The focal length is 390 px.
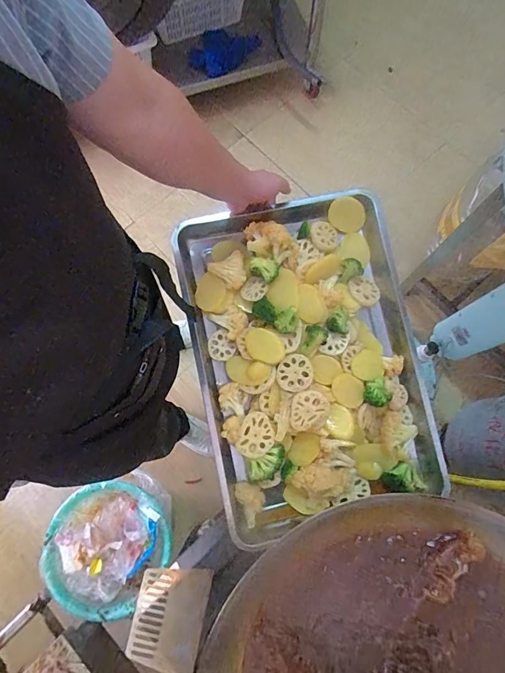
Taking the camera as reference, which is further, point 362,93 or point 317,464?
point 362,93

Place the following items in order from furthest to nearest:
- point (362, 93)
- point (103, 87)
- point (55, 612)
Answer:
point (362, 93) → point (55, 612) → point (103, 87)

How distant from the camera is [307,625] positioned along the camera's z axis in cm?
58.2

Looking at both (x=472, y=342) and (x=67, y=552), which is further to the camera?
(x=67, y=552)

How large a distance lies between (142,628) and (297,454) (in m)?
0.378

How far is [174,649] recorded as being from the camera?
63.4 centimetres

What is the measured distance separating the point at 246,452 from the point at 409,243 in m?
0.848

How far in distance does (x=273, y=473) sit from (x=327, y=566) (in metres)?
0.157

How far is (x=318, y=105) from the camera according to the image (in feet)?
4.109

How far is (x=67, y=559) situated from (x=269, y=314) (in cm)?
80.4

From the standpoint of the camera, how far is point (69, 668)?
822 millimetres

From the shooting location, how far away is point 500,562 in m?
0.537

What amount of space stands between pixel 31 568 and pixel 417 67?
174.2cm

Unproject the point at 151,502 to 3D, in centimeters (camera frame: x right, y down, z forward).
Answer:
(-25.4, 41.7, 99.3)

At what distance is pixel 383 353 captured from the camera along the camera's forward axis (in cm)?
69.7

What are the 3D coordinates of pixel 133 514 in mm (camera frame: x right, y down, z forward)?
(-302, 454, 1006)

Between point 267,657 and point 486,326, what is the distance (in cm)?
61.5

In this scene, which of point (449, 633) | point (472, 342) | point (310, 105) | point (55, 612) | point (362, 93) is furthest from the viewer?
point (310, 105)

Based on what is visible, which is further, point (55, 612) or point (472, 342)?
point (55, 612)

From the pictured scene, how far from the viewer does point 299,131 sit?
4.382 feet

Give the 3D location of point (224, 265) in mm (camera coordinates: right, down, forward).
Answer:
(-49, -124, 693)

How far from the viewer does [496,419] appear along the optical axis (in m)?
0.896

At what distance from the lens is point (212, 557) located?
0.691m
